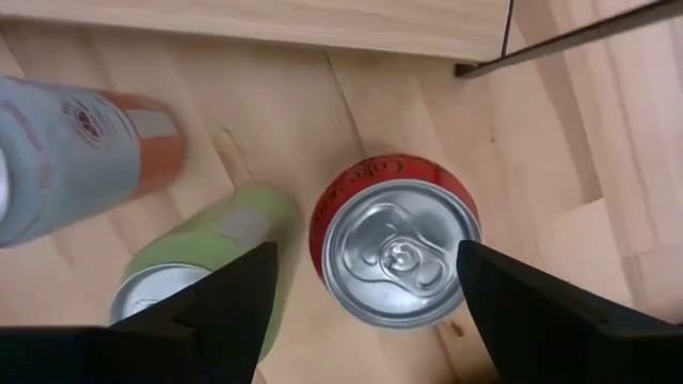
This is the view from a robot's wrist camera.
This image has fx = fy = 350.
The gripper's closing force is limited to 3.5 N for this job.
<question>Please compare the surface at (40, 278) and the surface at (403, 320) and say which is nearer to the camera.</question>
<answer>the surface at (403, 320)</answer>
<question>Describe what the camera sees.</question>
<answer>Three drink cans are on a pale surface, one standing upright and the others leaning or lying to its left. Two dark gripper fingers reach in from the bottom of the view. A flat wooden edge runs along the top, with a thin dark bar near the upper right.</answer>
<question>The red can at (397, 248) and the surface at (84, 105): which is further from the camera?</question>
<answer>the surface at (84, 105)</answer>
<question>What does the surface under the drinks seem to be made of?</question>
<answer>It seems to be made of light-coloured wood.</answer>
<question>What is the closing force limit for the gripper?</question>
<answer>The closing force limit is 3.5 N.</answer>
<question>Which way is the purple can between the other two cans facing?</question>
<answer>The can between the other two is green, not purple, and its silver top faces the lower left.</answer>
